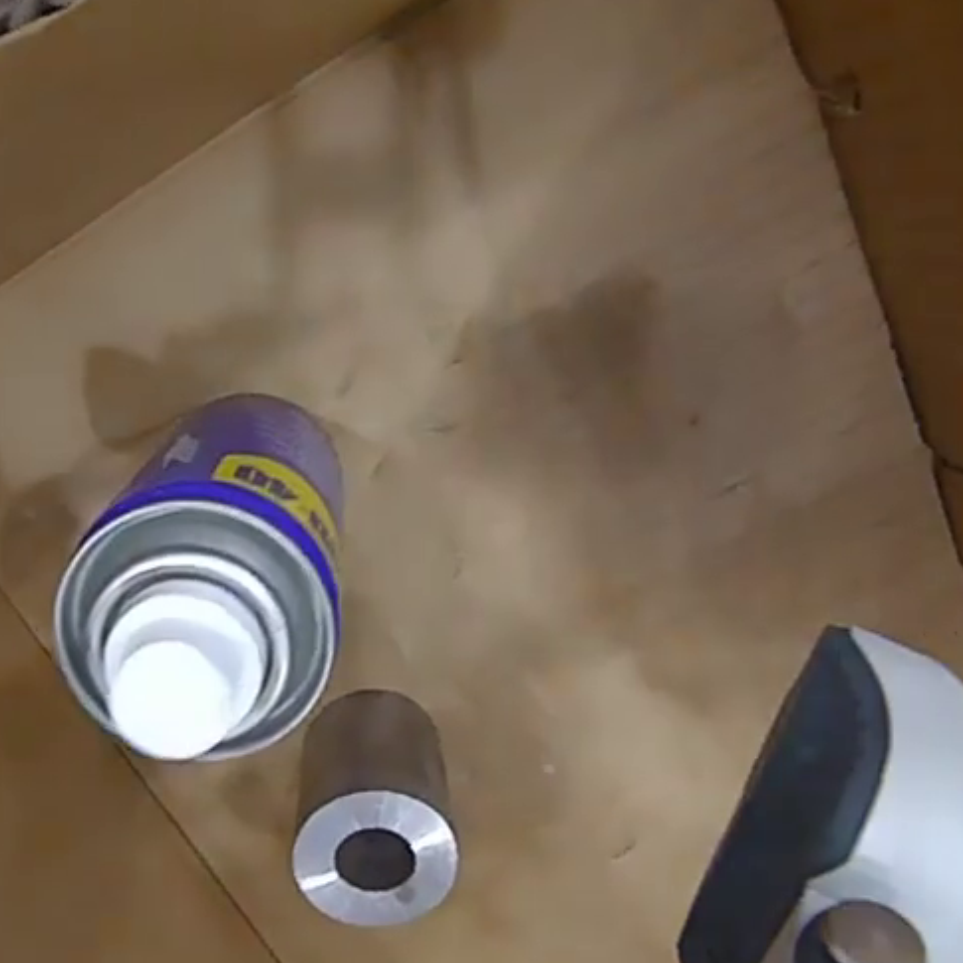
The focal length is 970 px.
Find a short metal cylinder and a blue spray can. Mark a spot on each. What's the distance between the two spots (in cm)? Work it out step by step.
Short metal cylinder: at (368, 821), depth ≈ 21.6 cm
Blue spray can: at (199, 602), depth ≈ 13.6 cm
Offset in the image plane ≈ 5.3 cm
Depth offset = 21.6 − 13.6 = 8.0 cm
Total distance = √(offset in the image plane² + depth offset²) = √(5.3² + 8.0²) = 9.6 cm
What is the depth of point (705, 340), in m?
0.220
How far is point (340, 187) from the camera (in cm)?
21.0
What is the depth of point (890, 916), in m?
0.078
